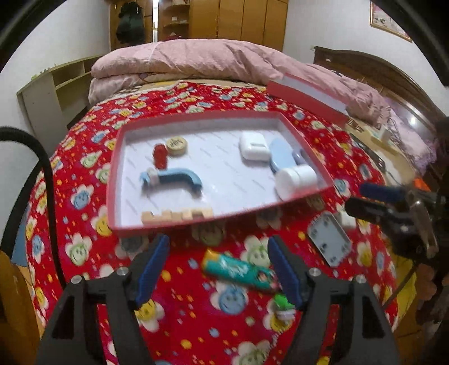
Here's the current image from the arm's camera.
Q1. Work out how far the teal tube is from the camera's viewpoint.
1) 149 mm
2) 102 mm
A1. 1) 149 mm

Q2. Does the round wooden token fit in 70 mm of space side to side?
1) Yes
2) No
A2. 1) Yes

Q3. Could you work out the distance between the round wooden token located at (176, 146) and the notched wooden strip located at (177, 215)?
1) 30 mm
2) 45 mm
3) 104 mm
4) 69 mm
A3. 3) 104 mm

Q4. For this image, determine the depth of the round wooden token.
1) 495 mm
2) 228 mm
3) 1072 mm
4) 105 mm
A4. 2) 228 mm

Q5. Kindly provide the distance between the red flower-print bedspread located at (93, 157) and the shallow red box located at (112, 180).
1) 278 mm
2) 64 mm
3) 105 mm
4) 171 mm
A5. 3) 105 mm

